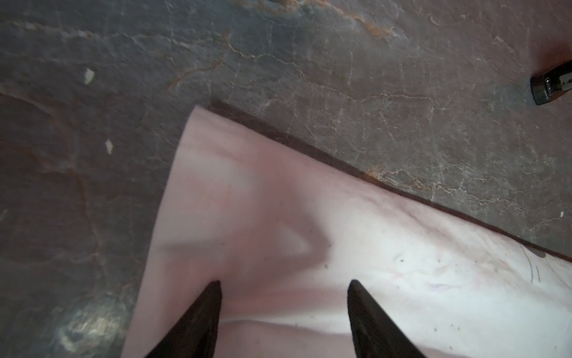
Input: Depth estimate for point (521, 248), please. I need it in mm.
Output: 188 millimeters
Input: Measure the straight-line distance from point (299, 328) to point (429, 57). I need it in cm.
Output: 20.8 centimeters
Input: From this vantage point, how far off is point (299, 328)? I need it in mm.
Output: 110 millimeters
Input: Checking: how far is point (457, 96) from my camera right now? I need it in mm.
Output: 172 millimeters
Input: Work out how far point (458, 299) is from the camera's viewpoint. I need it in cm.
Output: 15.0 centimeters
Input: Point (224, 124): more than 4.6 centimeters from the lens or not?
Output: Yep
